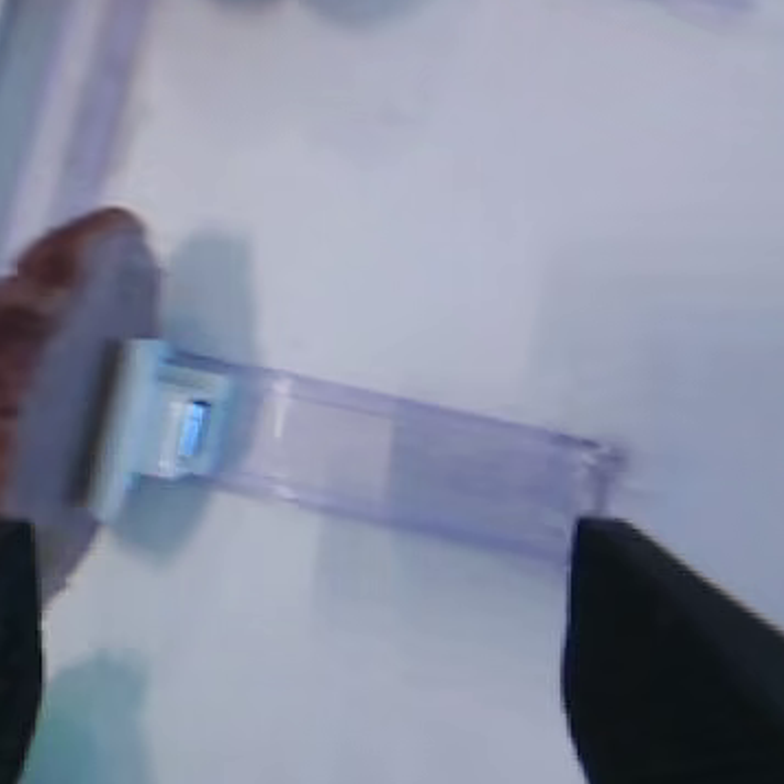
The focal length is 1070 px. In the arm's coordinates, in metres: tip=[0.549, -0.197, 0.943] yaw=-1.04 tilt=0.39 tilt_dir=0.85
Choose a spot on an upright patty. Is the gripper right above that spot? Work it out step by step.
Upright patty: at (25, 405)
Spot straight below the gripper: (373, 459)
Gap right in the image: about -0.057 m
Gap up in the image: about 0.018 m
Image right, in the arm's axes = (cos(yaw), sin(yaw)) = (cos(-1.04), sin(-1.04)) = (0.506, -0.862)
Image up, in the arm's axes = (-sin(yaw), cos(yaw)) = (0.862, 0.506)
Move = gap right * image right + gap up * image up = -0.057 * (0.506, -0.862) + 0.018 * (0.862, 0.506) = (-0.013, 0.058) m
Target = tip + move = (0.549, -0.197) + (-0.013, 0.058) = (0.536, -0.139) m
Length of the move = sqrt((-0.013)^2 + 0.058^2) = 0.059 m
Lined up (within 0.02 m)? 0.059 >= 0.02, so no
